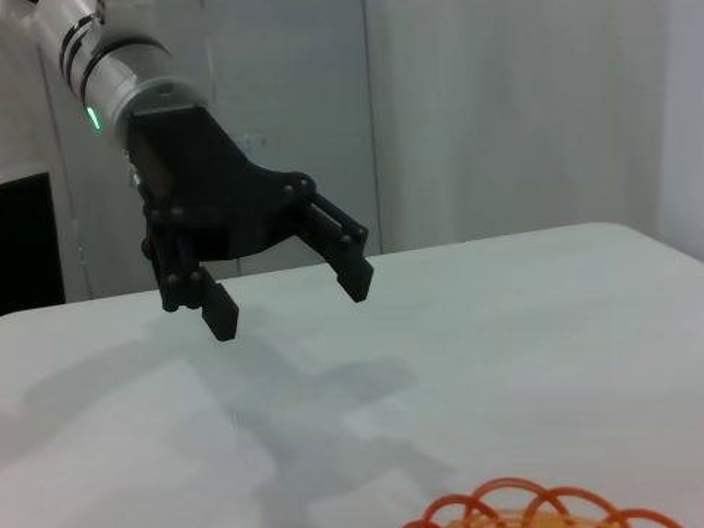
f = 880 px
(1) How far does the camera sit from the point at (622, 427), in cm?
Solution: 53.4
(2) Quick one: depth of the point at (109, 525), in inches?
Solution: 18.3
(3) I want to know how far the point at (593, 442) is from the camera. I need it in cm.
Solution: 52.0
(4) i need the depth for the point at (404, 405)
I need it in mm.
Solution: 568
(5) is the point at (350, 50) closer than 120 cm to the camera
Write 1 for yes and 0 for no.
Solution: 0
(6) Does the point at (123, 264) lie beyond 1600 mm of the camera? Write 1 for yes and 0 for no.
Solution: 1
